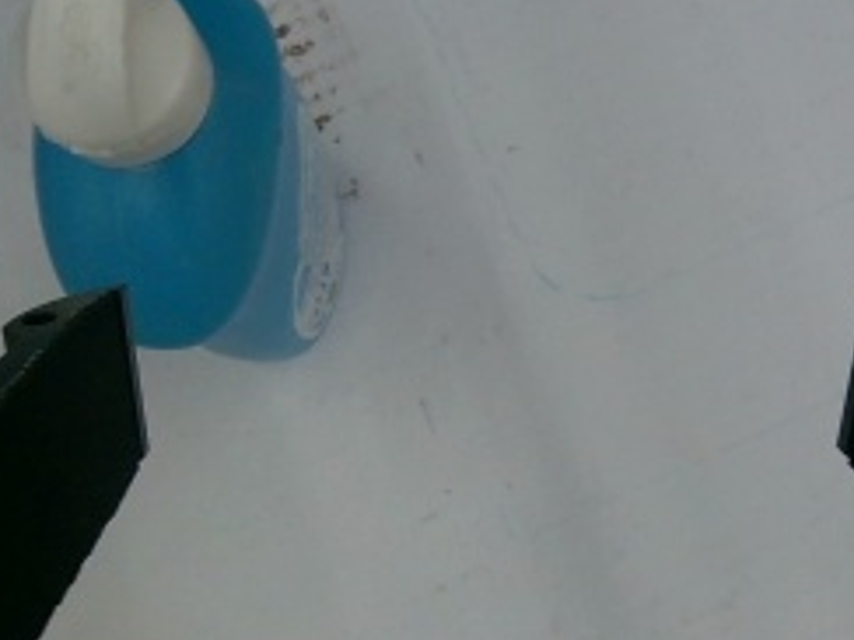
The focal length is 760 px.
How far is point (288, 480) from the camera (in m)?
0.304
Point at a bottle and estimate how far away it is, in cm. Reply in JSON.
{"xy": [183, 187], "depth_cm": 14.9}
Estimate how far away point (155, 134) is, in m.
0.134
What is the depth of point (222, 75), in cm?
15.1
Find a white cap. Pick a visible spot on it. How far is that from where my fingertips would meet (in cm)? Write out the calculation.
Where the fingertips would meet: at (468, 309), depth ≈ 11.2 cm
White cap: at (117, 57), depth ≈ 12.3 cm
Ahead = object depth - fingertip depth = 12.3 - 11.2 = 1.1 cm
Right of the fingertips ≈ -5.6 cm
Down from the fingertips ≈ -4.0 cm
Straight-line distance = √(ahead² + right² + down²) = √(1.1² + (-5.6)² + (-4.0)²) = 7.0 cm
